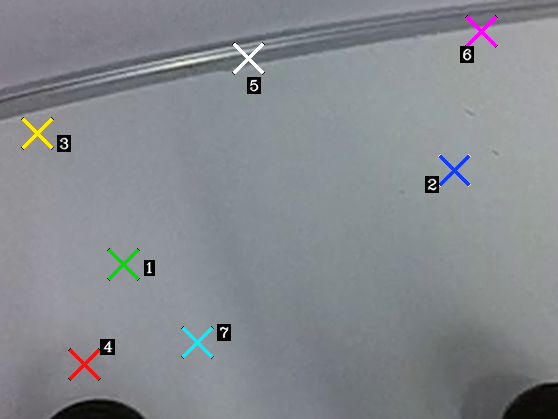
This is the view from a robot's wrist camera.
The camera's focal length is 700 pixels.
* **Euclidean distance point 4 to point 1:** 70 millimeters
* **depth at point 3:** 491 millimeters
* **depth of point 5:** 554 millimeters
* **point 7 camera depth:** 390 millimeters
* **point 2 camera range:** 477 millimeters
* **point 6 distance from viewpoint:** 585 millimeters
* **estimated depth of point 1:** 422 millimeters
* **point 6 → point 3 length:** 382 millimeters
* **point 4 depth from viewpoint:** 379 millimeters
